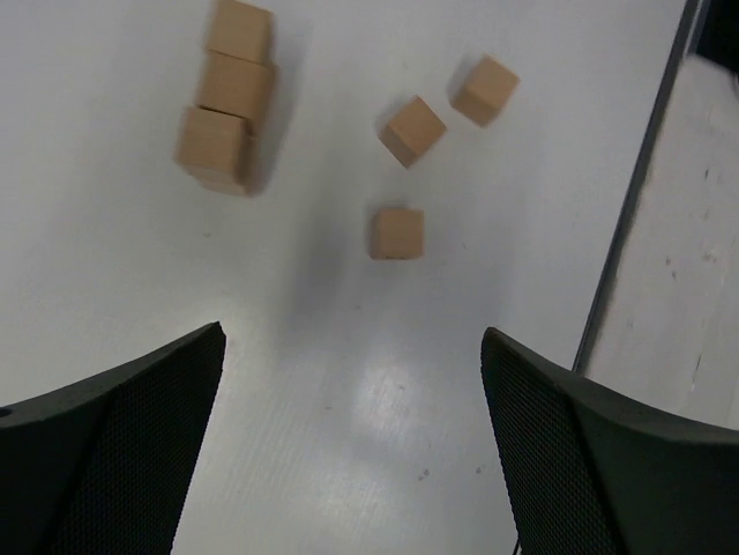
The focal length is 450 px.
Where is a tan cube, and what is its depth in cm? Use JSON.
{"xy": [396, 226], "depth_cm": 29.1}
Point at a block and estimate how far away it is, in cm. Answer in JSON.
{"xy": [413, 130], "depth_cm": 29.5}
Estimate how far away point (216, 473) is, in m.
0.297
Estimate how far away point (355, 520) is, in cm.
30.9
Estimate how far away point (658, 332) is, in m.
0.346
